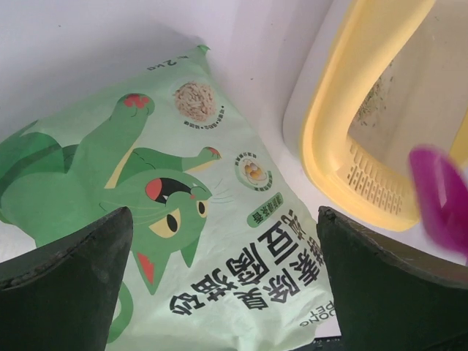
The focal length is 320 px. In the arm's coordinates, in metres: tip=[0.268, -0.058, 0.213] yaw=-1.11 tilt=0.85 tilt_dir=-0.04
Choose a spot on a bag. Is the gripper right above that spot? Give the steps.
Bag: at (151, 149)
Spot straight below the gripper: (163, 182)
Offset right in the image ≈ -0.004 m
Offset up in the image ≈ 0.024 m
Image right, in the arm's axes = (cos(yaw), sin(yaw)) = (cos(-1.11), sin(-1.11)) = (0.445, -0.896)
Image up, in the arm's axes = (-sin(yaw), cos(yaw)) = (0.896, 0.445)
Move = offset right · image right + offset up · image up = -0.004 · (0.445, -0.896) + 0.024 · (0.896, 0.445) = (0.020, 0.014) m
Goal = tip + move = (0.268, -0.058) + (0.020, 0.014) = (0.288, -0.044) m
Distance to move = √(0.020² + 0.014²) = 0.024 m
Lined up (within 0.02 m)? 0.024 ≥ 0.02, so no
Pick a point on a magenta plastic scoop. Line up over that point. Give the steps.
Magenta plastic scoop: at (455, 221)
Spot straight below the gripper: (163, 182)
Offset right in the image ≈ 0.267 m
Offset up in the image ≈ -0.051 m
Image right, in the arm's axes = (cos(yaw), sin(yaw)) = (cos(-1.11), sin(-1.11)) = (0.445, -0.896)
Image up, in the arm's axes = (-sin(yaw), cos(yaw)) = (0.896, 0.445)
Move = offset right · image right + offset up · image up = 0.267 · (0.445, -0.896) + (-0.051) · (0.896, 0.445) = (0.073, -0.262) m
Goal = tip + move = (0.268, -0.058) + (0.073, -0.262) = (0.341, -0.320) m
Distance to move = √(0.073² + (-0.262)²) = 0.272 m
Lined up already (within 0.02 m)? 0.272 ≥ 0.02, so no
